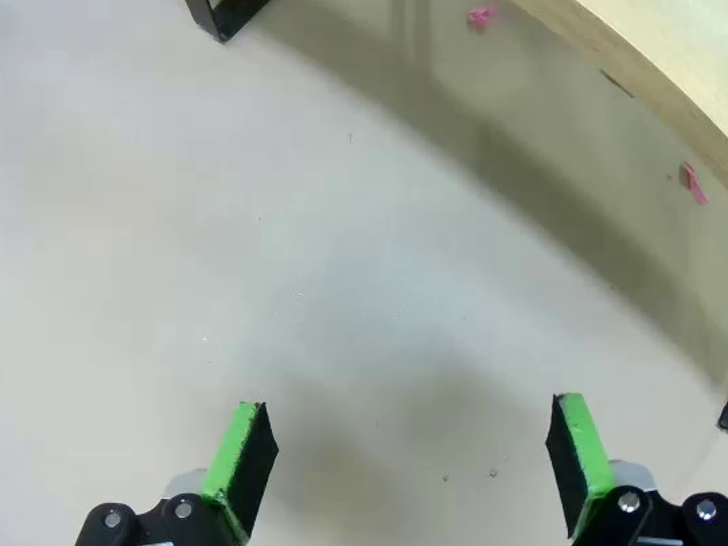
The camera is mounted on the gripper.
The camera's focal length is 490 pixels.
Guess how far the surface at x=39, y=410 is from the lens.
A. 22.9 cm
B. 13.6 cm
A.
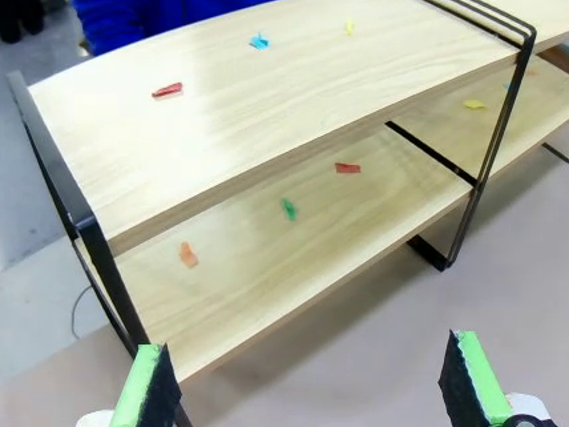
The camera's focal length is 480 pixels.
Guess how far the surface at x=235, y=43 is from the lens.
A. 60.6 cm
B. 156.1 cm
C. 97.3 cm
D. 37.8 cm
D.
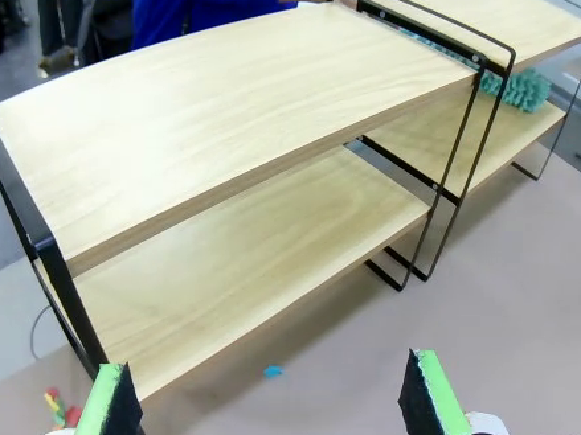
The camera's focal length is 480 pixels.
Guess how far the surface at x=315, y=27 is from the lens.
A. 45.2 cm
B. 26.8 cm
A.
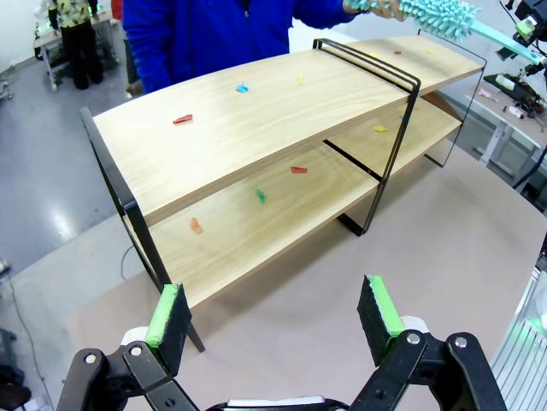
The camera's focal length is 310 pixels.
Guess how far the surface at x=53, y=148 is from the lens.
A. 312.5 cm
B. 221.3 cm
B.
